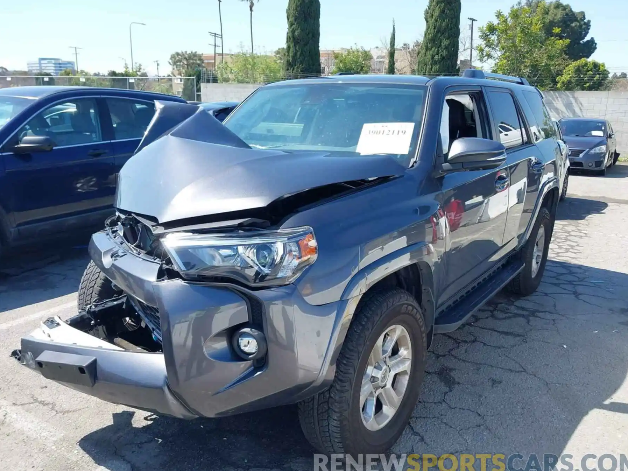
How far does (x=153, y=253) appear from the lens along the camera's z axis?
2.46m

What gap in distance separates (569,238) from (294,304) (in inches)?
267

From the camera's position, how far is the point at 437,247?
9.72 feet

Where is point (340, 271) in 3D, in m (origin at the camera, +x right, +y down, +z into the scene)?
(0.11, 0.15, 2.23)

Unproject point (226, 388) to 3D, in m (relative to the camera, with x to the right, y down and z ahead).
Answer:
(-0.34, 0.60, 2.09)

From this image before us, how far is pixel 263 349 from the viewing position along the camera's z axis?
6.83ft

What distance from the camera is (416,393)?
114 inches

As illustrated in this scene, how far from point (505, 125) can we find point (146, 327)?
3.16m

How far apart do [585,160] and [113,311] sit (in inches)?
544

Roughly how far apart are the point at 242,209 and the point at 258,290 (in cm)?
34

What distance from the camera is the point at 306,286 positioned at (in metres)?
2.11

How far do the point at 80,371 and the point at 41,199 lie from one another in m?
3.80

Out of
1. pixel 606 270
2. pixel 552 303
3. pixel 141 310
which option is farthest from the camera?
pixel 606 270

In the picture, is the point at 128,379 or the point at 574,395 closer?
the point at 128,379

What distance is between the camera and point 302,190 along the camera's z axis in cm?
226

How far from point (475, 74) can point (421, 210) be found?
2.33 m

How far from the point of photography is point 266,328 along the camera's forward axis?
207 cm

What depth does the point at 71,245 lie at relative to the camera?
6.51 m

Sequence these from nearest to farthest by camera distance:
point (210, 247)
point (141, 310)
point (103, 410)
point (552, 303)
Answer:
1. point (210, 247)
2. point (141, 310)
3. point (103, 410)
4. point (552, 303)

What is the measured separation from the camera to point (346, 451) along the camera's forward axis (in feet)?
8.07

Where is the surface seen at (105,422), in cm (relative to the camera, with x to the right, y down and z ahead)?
(-118, 106, 305)

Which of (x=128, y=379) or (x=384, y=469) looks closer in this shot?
(x=128, y=379)

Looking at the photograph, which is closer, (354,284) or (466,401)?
(354,284)
